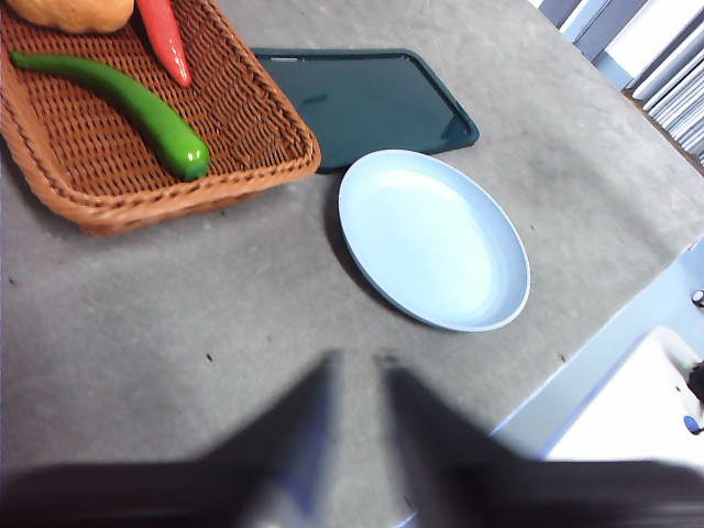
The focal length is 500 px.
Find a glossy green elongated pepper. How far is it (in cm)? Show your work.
Location: (121, 99)
Endpoints: (49, 54), (208, 164)
Size in the image = √((208 − 49)² + (164 − 54)²) = 193 px
Real size ≈ 14.3 cm
Distance from the camera = focal length × real size / size in the image = 500 × 14.3 / 193 = 37.0 cm
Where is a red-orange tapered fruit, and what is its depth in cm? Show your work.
Location: (165, 39)
Endpoints: (152, 46), (181, 37)
Size in the image = √((181 − 152)² + (46 − 37)²) = 30 px
Real size ≈ 2.4 cm
Distance from the camera = focal length × real size / size in the image = 500 × 2.4 / 30 = 40.0 cm
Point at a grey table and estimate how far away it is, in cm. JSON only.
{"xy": [165, 319], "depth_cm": 32.4}
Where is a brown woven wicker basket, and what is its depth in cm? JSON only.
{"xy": [259, 121], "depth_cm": 40.3}
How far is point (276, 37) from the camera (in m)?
0.551
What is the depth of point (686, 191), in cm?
80.6
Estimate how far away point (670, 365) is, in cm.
52.2
